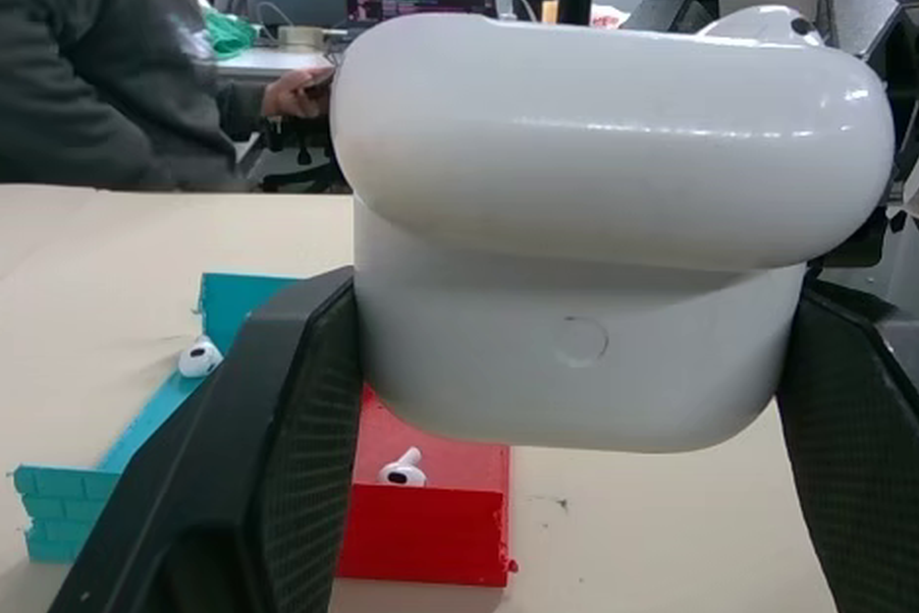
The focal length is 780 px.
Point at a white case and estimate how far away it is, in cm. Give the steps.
Position in the image: (615, 242)
Edge pixels: (353, 218), (811, 257)
Apparent size = √((811 − 353)² + (257 − 218)²) = 460 px
Physical size ≈ 4.9 cm
Depth = focal length × physical size ÷ apparent size = 780 × 4.9 ÷ 460 = 8.3 cm
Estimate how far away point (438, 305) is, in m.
0.086
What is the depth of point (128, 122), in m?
0.856
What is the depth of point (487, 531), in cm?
24.7
